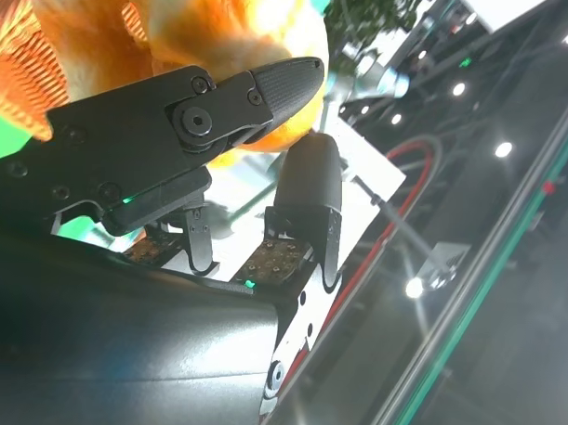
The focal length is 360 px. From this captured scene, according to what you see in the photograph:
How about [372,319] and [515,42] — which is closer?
[372,319]

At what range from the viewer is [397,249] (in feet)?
16.170

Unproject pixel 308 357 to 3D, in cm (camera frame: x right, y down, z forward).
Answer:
(32.7, 197.0, 489.1)

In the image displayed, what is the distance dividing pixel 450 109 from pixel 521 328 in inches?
168.91

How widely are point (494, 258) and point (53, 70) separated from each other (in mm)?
3360

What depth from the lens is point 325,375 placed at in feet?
14.141

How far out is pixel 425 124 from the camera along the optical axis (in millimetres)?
6127

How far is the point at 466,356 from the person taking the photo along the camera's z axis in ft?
9.104

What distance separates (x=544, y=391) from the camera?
2.192 m

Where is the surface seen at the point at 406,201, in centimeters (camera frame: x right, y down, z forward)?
(185.8, -16.2, 546.8)

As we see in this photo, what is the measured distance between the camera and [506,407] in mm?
2308

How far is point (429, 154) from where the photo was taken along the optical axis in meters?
5.764

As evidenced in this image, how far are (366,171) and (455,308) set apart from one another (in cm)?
156.8

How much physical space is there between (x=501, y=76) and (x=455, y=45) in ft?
2.803

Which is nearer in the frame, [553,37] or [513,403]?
[513,403]

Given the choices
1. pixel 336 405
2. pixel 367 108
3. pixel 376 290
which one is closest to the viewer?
pixel 336 405

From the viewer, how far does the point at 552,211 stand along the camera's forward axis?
2.939 metres
